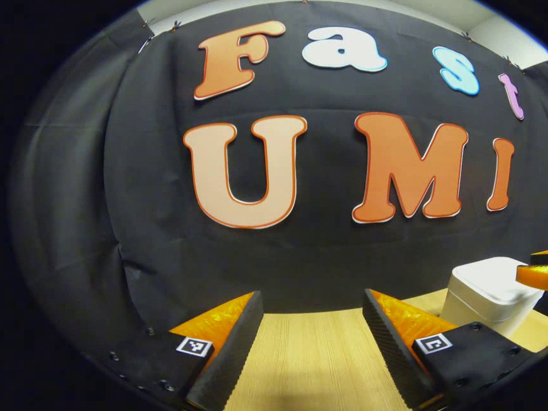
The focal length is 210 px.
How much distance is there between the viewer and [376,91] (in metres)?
0.42

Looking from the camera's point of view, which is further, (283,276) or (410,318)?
(283,276)

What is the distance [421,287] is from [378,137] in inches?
23.77

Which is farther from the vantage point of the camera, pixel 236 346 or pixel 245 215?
pixel 245 215

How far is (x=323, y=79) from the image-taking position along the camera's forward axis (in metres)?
0.43

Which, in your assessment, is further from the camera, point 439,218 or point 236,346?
point 439,218

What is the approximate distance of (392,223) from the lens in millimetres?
493

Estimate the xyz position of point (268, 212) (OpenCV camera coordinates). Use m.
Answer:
(-0.014, 0.020, 0.524)

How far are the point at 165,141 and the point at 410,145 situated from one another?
27.03 inches

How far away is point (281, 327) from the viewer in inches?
21.89

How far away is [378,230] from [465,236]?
0.38m

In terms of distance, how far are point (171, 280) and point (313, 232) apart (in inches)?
19.14

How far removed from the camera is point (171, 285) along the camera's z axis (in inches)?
22.09

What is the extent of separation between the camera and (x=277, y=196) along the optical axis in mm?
512

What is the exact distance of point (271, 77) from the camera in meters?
0.45

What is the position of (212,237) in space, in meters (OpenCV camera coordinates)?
(-0.179, 0.102, 0.564)

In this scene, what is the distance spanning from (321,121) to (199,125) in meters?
0.33

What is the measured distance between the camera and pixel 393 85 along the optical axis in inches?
16.10

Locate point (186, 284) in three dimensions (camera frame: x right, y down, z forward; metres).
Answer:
(-0.307, 0.296, 0.599)

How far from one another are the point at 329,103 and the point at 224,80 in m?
0.31

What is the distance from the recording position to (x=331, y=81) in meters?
0.43
